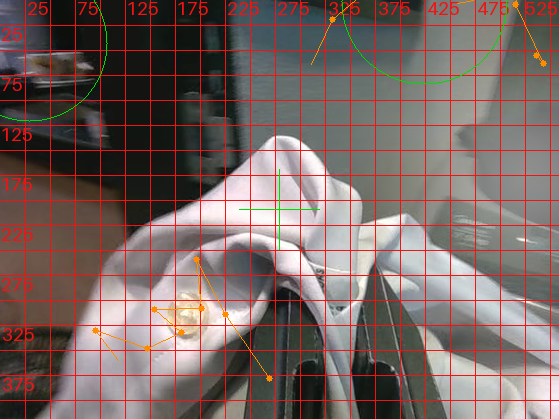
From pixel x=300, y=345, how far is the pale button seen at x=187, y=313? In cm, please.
roughly 3.3 centimetres

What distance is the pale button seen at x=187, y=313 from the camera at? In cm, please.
It's about 8.6 centimetres away.

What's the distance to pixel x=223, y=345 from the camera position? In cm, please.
It's roughly 8.0 centimetres from the lens.

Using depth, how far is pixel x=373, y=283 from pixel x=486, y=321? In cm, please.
I'd say 4.0 centimetres.

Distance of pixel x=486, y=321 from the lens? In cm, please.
Approximately 9.6 centimetres.

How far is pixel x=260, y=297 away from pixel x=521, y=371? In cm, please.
About 7.6 centimetres apart.

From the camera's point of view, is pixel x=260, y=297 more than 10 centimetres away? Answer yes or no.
no

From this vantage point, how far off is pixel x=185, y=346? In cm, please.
Maybe 8.5 centimetres.

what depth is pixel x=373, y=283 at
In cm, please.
Approximately 8.2 centimetres.

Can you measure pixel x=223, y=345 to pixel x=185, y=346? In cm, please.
It's about 1.1 centimetres.

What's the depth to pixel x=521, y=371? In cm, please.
Pixel x=521, y=371 sits about 9.7 centimetres away.

